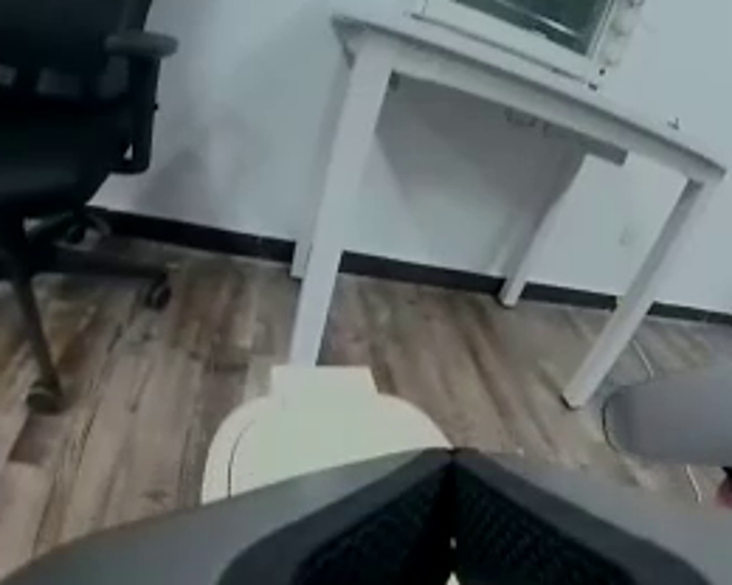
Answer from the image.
how far apart point 147,499 and point 88,338
(Unit: centimeters)
=> About 41.0 centimeters.
From where the camera stands, is point 263,333 or point 375,240 closer?
=> Point 263,333.
Which of these two is further from the camera: point 558,344, point 116,364?
=> Point 558,344.
Depth reading at point 147,499 (centimeters)?
=> About 64.8 centimeters.
Compute the depth of point 88,338 in camera coordinates. (Unit: centimeters)
=> About 88.1 centimeters.
Work out how far point 74,268 is from the camera's viewpoint. (Unit: centimeters)
=> About 89.3 centimeters.
Can you measure point 375,240 to point 263,333 (centimeters)?
=> About 47.3 centimeters.
